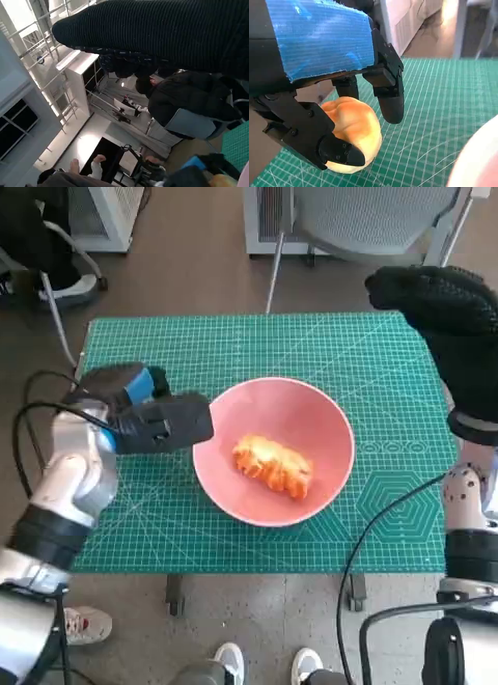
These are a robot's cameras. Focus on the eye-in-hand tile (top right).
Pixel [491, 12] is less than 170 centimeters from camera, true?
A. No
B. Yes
B
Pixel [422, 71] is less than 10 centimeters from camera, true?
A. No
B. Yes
A
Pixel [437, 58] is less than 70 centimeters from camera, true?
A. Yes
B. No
A
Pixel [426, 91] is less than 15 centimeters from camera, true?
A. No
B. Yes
A
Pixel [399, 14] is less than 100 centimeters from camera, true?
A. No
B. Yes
A
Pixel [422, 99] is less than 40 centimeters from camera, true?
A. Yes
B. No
A
